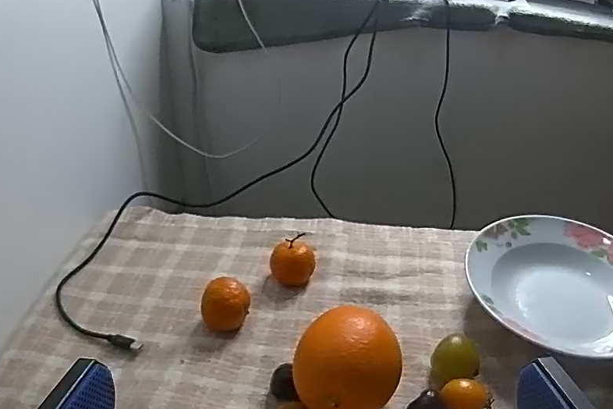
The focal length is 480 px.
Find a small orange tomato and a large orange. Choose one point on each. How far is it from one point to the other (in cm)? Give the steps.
Small orange tomato: pixel (466, 399), depth ≈ 27.6 cm
Large orange: pixel (345, 364), depth ≈ 25.5 cm
Difference across the image ≈ 8.4 cm
Depth difference = 27.6 - 25.5 = 2.1 cm
Total distance = sqrt(difference across the image^2 + depth difference^2) = sqrt(8.4^2 + 2.1^2) = 8.7 cm
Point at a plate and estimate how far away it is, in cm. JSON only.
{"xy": [561, 282], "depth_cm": 38.0}
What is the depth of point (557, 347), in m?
0.288
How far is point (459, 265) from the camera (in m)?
0.421
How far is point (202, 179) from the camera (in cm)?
76.6
